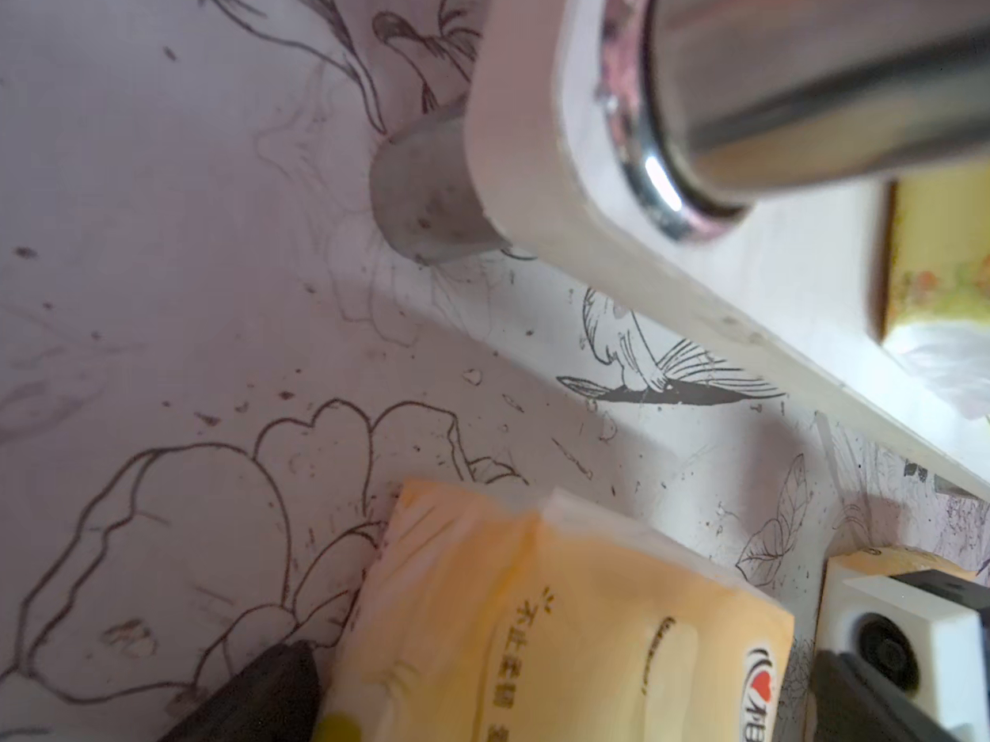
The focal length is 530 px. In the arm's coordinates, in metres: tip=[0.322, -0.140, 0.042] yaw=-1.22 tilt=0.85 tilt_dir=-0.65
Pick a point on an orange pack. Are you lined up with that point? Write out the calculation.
Orange pack: at (552, 702)
Going straight down, the gripper lands at: (565, 679)
Error right in the image ≈ -0.017 m
Error up in the image ≈ 0.012 m, after correcting for the viewing angle (in raw pixels, the point is below the landing spot)
Image right, in the arm's axes = (cos(yaw), sin(yaw)) = (cos(-1.22), sin(-1.22)) = (0.344, -0.939)
Image up, in the arm's axes = (-sin(yaw), cos(yaw)) = (0.939, 0.344)
Move = error right × image right + error up × image up = -0.017 × (0.344, -0.939) + 0.012 × (0.939, 0.344) = (0.005, 0.020) m
New position = tip + move = (0.322, -0.140) + (0.005, 0.020) = (0.327, -0.120) m
Length of the move = √(0.005² + 0.020²) = 0.021 m
Lined up (within 0.02 m)? 0.021 ≥ 0.02, so no
